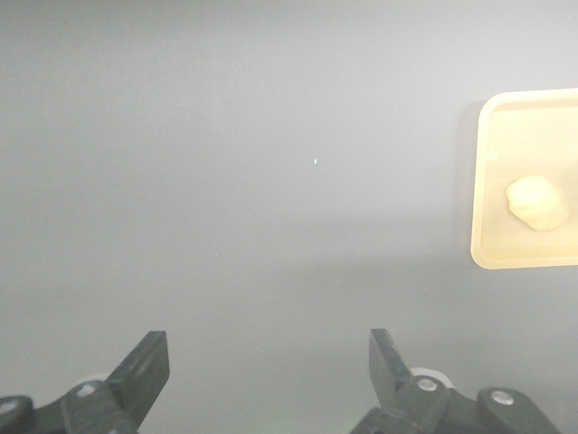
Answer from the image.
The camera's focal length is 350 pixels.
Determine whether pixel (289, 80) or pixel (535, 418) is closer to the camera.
Of the two, pixel (289, 80) and pixel (535, 418), the one nearest the camera is pixel (535, 418).
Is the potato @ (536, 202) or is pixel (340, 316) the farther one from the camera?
Between the potato @ (536, 202) and pixel (340, 316), the greater distance from the camera belongs to pixel (340, 316).
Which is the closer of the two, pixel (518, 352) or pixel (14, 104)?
Weighing pixel (518, 352) against pixel (14, 104) for camera distance, the nearer is pixel (14, 104).
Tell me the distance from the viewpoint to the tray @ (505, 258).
By my estimate, the tray @ (505, 258) is 552 millimeters from the camera.
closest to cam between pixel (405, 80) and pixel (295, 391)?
Of the two, pixel (405, 80) and pixel (295, 391), the one nearest the camera is pixel (405, 80).
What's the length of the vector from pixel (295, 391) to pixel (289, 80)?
In the real scene, pixel (295, 391) and pixel (289, 80) are separated by 526 millimeters, point to point.
